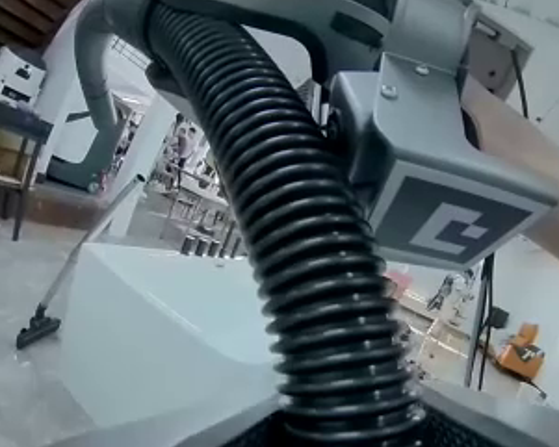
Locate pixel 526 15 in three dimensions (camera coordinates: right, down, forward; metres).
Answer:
(1.575, -1.524, 1.226)

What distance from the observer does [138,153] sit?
294.2 centimetres

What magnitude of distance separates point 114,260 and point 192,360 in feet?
1.48

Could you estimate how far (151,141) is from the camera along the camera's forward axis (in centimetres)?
298.7

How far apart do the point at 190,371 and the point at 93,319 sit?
42.7 centimetres

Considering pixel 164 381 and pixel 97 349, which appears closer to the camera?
pixel 164 381

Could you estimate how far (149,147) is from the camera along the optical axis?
9.820ft

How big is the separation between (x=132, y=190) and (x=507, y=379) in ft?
15.68

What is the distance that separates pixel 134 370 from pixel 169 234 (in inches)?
131.38

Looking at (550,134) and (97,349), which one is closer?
(97,349)

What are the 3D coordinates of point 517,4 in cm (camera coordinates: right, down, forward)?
(148.1, -157.4, 121.2)

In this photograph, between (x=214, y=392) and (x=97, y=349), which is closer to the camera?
(x=214, y=392)

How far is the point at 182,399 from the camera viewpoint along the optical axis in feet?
2.17

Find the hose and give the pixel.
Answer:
(327, 364)

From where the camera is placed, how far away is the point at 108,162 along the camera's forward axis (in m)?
3.08

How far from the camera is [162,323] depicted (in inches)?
28.09

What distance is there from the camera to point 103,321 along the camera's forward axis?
82.3cm

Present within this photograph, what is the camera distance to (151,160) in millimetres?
3071
